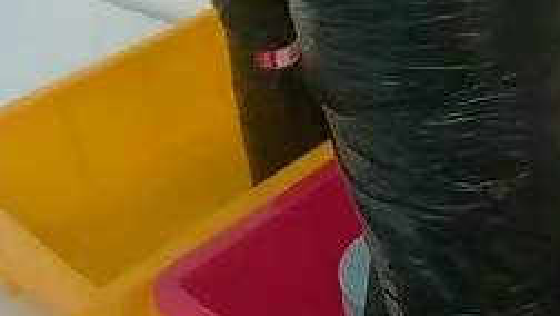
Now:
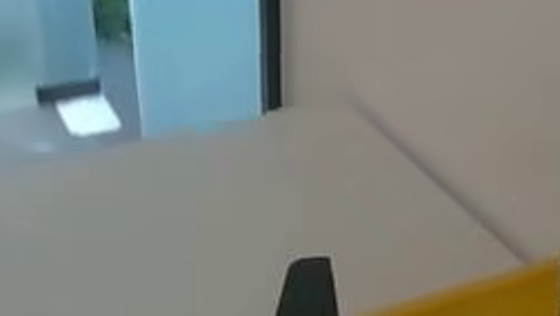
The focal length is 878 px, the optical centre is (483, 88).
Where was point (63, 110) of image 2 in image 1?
out of view
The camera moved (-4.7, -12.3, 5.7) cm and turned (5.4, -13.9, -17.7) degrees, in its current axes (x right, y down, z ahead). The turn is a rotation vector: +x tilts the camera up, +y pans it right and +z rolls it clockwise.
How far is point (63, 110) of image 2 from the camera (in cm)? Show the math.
Match in image 1: out of view, so can't triangulate
Depth ≈ 208.7 cm
